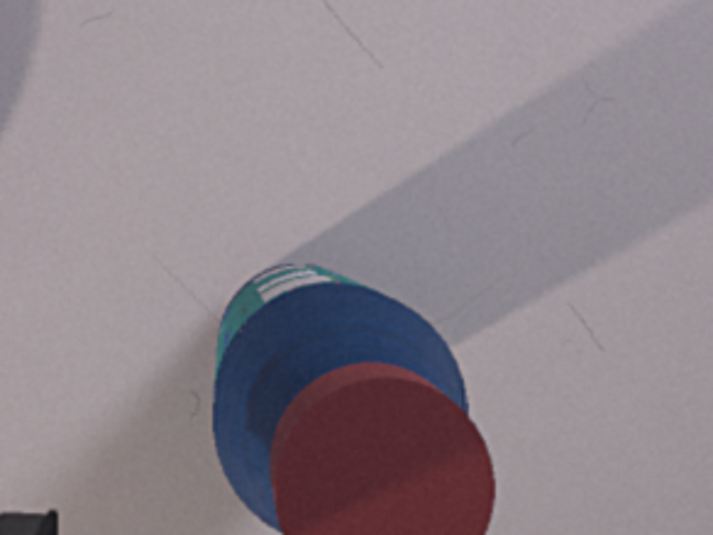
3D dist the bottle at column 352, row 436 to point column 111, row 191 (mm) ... 164
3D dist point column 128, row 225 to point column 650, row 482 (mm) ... 178
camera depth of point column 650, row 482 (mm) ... 292
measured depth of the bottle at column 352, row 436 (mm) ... 124
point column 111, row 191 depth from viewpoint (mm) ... 263
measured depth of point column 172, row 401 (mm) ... 269
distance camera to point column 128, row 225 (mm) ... 265
